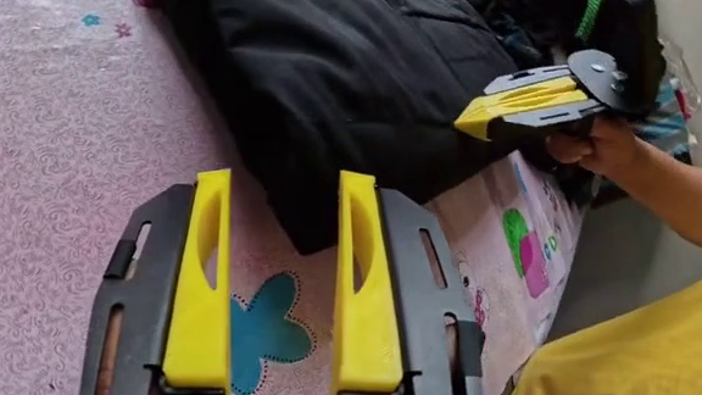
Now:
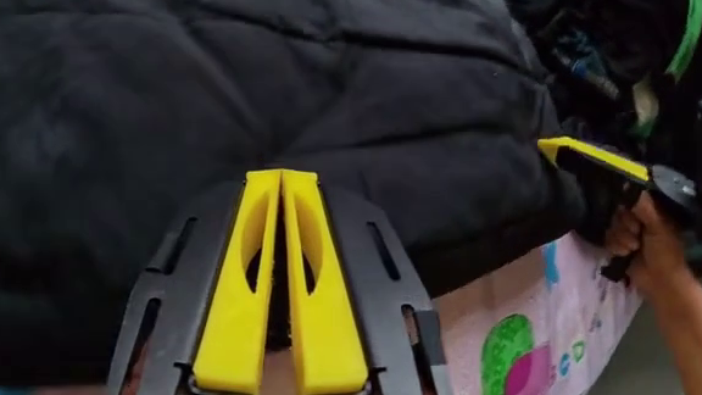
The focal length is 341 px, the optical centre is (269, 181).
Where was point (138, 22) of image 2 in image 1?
[346, 2]
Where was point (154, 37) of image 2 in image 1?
[359, 12]
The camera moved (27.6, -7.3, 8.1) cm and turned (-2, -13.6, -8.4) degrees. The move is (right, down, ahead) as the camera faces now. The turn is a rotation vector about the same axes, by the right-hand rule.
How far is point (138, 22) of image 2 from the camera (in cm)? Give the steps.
Same point in image 1: (346, 2)
Lens distortion: too large to triangulate
Depth by eye: about 21.3 cm
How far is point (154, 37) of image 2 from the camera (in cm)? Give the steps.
Same point in image 1: (359, 12)
Lens distortion: too large to triangulate
Depth by eye: about 21.4 cm
